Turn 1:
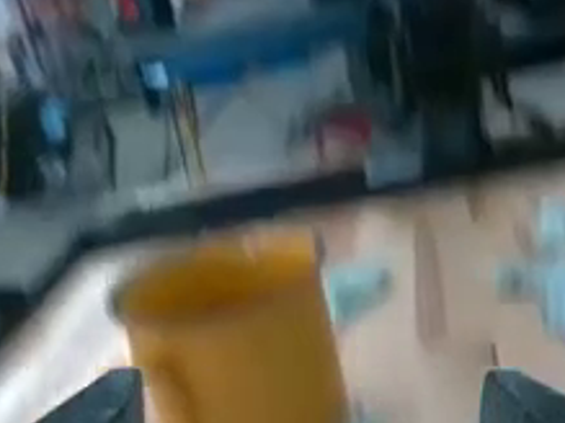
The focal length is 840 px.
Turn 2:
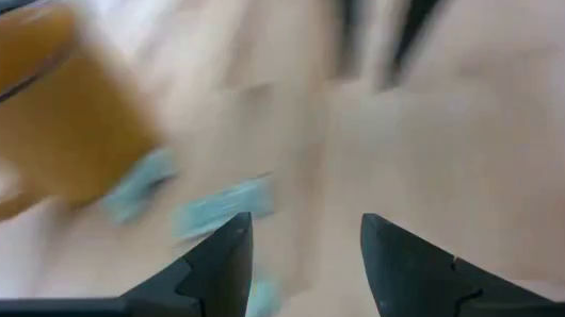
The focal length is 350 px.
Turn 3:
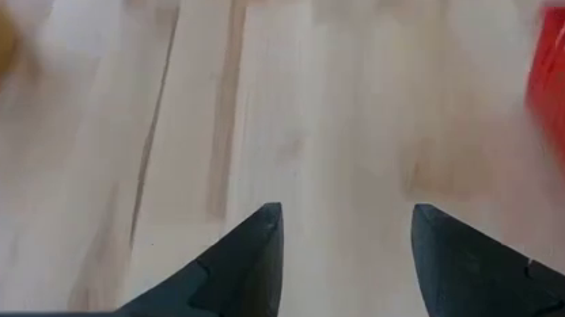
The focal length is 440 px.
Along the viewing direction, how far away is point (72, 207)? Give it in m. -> 0.225 m
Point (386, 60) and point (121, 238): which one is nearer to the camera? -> Point (121, 238)
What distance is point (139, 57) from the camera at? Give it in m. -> 0.272 m
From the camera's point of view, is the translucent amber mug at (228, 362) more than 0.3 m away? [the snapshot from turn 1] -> Yes
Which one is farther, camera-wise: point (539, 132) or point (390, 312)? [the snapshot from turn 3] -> Point (539, 132)
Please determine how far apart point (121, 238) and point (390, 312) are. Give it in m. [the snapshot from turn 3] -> 0.129 m
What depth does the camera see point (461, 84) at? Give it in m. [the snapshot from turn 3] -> 0.249 m
